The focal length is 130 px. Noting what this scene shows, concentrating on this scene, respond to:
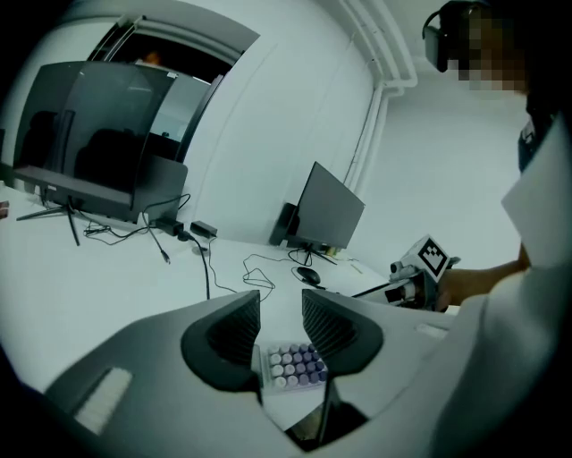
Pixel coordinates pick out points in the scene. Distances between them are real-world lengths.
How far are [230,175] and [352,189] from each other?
3.151 feet

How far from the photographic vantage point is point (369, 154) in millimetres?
1079

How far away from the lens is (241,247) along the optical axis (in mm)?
570

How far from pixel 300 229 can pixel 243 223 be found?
11.53 inches

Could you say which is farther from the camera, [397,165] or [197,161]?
[397,165]

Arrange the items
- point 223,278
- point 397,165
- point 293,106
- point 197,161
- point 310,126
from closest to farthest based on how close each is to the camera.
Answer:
1. point 223,278
2. point 197,161
3. point 293,106
4. point 310,126
5. point 397,165

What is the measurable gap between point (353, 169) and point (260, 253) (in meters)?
1.038

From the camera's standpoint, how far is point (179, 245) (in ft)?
1.139

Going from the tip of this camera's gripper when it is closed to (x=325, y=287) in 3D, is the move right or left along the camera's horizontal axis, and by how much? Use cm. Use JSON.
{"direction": "right", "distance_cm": 16.6}

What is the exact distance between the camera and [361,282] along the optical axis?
0.696 meters

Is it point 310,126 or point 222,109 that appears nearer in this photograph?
point 222,109

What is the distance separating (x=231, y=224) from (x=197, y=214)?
0.168m

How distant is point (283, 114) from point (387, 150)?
1149 millimetres

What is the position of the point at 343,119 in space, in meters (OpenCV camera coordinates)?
(0.462, -0.827, 0.825)

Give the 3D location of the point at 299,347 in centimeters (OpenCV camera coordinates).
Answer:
(2.9, 21.5, 19.2)

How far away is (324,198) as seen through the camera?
0.636 metres

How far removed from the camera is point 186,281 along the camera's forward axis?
0.269 meters

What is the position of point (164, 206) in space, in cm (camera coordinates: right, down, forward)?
(-40.6, -7.0, 36.8)

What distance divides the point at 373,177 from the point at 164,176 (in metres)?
1.520

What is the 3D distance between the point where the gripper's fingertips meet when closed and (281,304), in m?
0.276

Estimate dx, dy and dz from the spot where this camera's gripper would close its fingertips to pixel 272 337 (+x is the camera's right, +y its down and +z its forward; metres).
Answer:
(-0.031, 0.172, 0.118)

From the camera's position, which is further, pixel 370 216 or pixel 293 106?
pixel 370 216

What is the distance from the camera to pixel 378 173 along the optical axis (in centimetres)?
109.6

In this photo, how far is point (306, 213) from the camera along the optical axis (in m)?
0.607

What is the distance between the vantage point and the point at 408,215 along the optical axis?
894 millimetres

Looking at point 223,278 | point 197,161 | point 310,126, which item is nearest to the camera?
point 223,278

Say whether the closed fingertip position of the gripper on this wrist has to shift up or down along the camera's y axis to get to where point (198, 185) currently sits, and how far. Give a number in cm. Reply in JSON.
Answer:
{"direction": "up", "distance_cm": 22.0}
